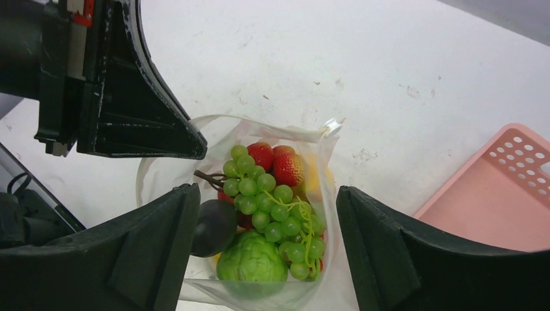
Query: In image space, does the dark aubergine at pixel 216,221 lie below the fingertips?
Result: Yes.
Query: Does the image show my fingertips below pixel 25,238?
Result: No.
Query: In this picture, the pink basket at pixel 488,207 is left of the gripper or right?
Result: The pink basket at pixel 488,207? right.
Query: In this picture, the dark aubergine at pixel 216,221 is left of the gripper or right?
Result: The dark aubergine at pixel 216,221? left.
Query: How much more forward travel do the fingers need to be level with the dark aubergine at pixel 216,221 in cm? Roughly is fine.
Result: Estimated 2 cm.
